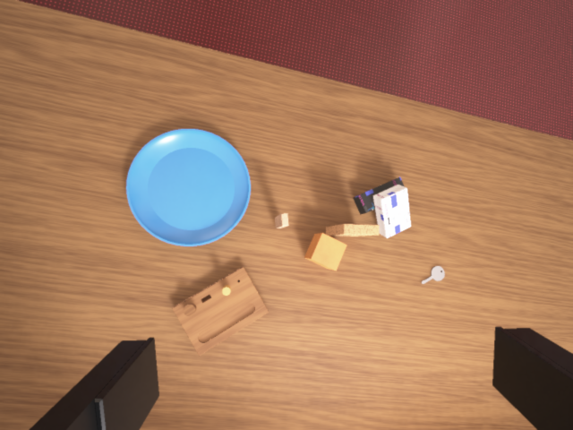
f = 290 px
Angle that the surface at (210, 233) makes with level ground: 34°
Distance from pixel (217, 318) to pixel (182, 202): 20 centimeters
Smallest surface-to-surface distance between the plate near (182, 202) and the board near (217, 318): 6 centimeters
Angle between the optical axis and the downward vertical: 12°
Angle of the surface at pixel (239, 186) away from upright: 59°
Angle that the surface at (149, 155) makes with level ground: 36°
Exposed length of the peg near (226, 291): 3 centimeters
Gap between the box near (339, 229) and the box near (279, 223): 8 centimeters
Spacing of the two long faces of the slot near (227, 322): 2 centimeters
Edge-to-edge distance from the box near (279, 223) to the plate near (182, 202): 5 centimeters
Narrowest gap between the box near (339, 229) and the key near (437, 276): 15 centimeters
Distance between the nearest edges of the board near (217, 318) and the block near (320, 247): 10 centimeters
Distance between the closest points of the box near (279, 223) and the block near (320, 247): 6 centimeters
